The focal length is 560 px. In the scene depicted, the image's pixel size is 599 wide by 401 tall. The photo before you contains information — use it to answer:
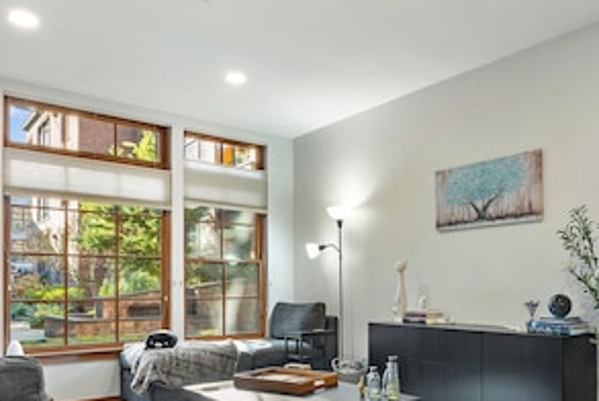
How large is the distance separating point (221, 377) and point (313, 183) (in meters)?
2.52

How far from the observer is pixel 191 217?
6033 millimetres

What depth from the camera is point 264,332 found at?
20.7 ft

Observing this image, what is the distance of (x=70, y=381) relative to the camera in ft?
16.6

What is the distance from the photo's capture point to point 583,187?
140 inches

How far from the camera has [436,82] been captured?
484 cm

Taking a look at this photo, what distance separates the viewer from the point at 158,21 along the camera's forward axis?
405cm

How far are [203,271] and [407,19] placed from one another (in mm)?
3433

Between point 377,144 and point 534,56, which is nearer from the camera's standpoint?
point 534,56

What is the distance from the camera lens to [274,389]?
118 inches

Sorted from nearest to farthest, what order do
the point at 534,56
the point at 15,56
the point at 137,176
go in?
the point at 534,56, the point at 15,56, the point at 137,176

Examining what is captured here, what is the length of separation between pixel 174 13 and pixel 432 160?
89.4 inches

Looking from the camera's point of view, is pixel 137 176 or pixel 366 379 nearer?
pixel 366 379

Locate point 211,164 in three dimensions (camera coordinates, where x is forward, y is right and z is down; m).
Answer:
(6.20, -0.86, -0.33)

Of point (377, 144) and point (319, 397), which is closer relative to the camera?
point (319, 397)

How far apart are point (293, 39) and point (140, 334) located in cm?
317

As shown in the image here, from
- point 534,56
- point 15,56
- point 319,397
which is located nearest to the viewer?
point 319,397

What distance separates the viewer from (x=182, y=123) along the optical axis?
603cm

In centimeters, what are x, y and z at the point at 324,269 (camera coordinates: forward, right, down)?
(607, 30, 77)

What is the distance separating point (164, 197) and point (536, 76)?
3.65 meters

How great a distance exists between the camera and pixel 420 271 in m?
4.81

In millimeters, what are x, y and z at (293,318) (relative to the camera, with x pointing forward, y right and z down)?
(5835, -31, 1255)

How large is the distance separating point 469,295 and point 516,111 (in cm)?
147
